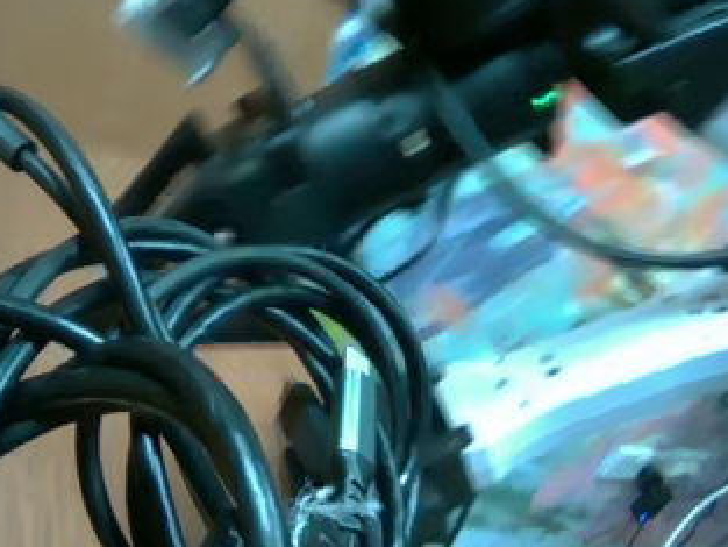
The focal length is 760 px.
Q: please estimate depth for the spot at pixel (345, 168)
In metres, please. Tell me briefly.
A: The range from the camera to the spot at pixel (345, 168) is 0.286 metres.
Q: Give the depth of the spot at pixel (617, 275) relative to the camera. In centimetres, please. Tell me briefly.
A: In this image, the depth of the spot at pixel (617, 275) is roughly 125.7 centimetres.
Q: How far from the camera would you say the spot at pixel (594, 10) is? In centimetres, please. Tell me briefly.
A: The distance between the lens and the spot at pixel (594, 10) is 29.0 centimetres.
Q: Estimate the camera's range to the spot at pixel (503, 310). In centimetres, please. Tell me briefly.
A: Relative to the camera, the spot at pixel (503, 310) sits at a depth of 125.6 centimetres.
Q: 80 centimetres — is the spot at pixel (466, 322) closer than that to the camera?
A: No.
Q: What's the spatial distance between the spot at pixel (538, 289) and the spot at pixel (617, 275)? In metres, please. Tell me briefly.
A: The spot at pixel (538, 289) and the spot at pixel (617, 275) are 0.132 metres apart.
